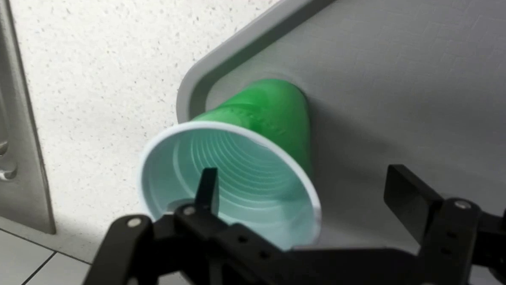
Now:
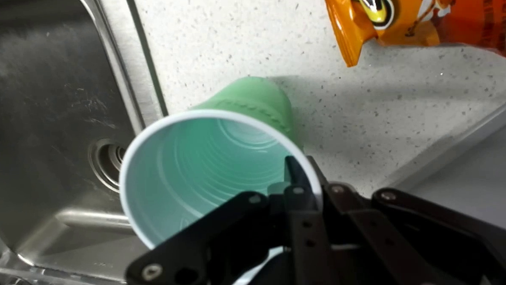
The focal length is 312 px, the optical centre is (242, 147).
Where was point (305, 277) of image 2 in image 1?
on the gripper
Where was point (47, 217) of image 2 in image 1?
out of view
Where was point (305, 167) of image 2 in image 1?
moved
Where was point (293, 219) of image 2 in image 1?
on the gripper
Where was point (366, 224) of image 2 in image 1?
on the gripper
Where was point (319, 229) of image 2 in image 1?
on the gripper
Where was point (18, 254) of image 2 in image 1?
out of view
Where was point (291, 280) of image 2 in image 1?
on the gripper
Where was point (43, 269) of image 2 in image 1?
out of view
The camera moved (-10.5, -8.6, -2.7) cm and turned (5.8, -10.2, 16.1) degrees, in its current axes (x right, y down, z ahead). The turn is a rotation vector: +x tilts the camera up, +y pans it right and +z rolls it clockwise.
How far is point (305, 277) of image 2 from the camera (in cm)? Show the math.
Same point in image 1: it moves with the camera, so can't triangulate
Depth ≈ 7.5 cm
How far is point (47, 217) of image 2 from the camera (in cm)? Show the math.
Same point in image 1: out of view, so can't triangulate
Depth ≈ 60.1 cm
